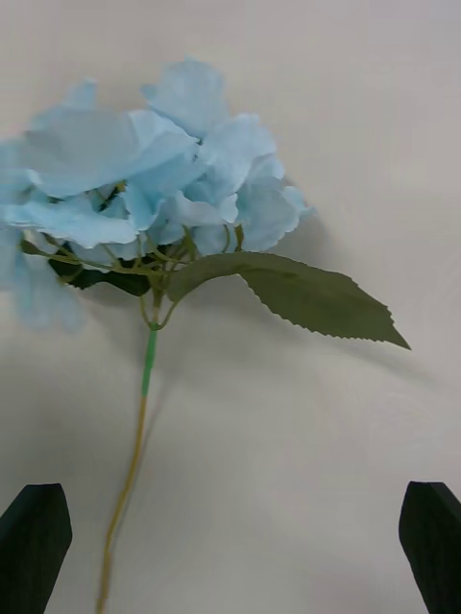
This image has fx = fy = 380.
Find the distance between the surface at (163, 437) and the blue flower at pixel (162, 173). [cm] 16.4
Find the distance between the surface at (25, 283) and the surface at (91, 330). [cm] 9.1
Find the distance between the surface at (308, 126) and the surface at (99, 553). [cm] 29.7
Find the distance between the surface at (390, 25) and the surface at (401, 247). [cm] 11.7
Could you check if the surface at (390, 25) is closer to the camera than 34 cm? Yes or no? yes
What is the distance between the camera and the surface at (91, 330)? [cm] 24.7
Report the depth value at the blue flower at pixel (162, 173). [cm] 13.4
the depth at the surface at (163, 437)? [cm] 23.5
